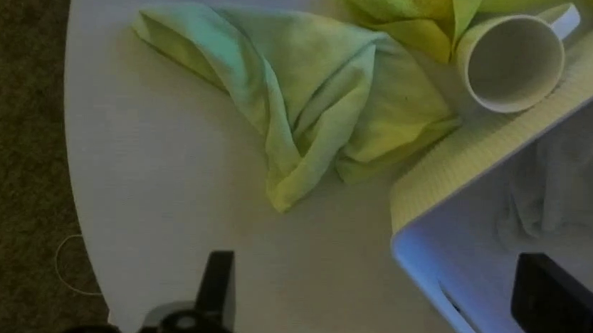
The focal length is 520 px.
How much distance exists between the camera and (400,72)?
0.571m

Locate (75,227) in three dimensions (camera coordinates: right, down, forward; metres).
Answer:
(-0.647, 0.178, 1.496)

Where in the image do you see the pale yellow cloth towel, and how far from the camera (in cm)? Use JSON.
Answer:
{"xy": [312, 94], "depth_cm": 55.4}

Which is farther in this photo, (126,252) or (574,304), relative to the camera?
(126,252)

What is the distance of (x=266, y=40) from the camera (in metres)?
0.570

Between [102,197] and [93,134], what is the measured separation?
8.4cm

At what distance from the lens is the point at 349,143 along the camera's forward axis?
0.583 metres

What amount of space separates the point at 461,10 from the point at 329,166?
217 mm

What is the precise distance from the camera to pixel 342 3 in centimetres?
56.1

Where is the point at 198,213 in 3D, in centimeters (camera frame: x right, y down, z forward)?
(-12.4, 6.0, 65.6)

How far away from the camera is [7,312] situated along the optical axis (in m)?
1.603

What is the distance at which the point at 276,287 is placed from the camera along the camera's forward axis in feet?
2.236

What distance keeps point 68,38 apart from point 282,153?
0.277m

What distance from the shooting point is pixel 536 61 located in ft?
1.601

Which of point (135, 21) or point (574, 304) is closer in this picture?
point (574, 304)

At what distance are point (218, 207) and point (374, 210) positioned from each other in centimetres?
19.3

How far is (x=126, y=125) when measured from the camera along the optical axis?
625 millimetres

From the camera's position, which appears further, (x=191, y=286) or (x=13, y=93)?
(x=13, y=93)
